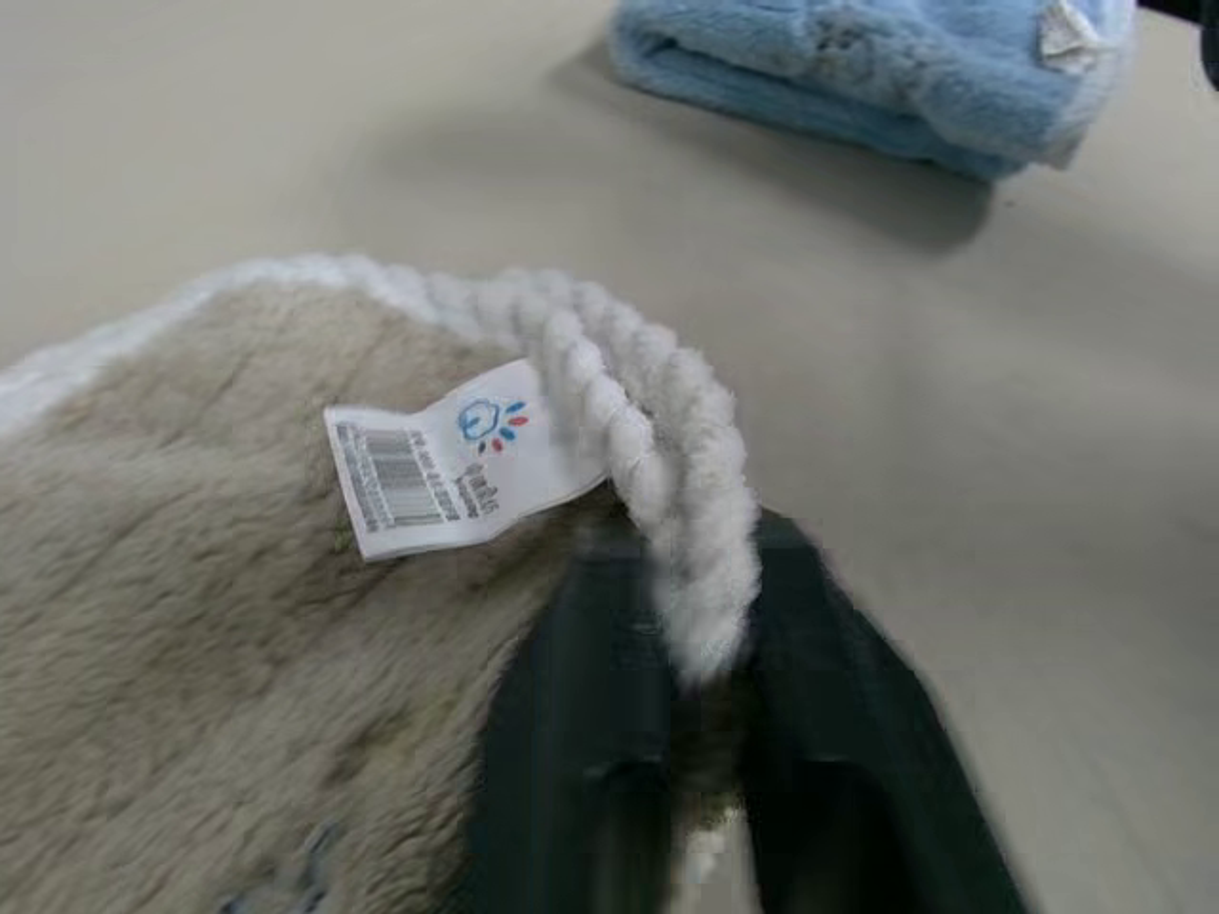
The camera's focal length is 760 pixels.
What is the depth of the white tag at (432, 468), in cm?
9.7
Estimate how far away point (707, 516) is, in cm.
7.4
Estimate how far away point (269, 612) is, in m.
0.090
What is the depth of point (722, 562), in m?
0.070
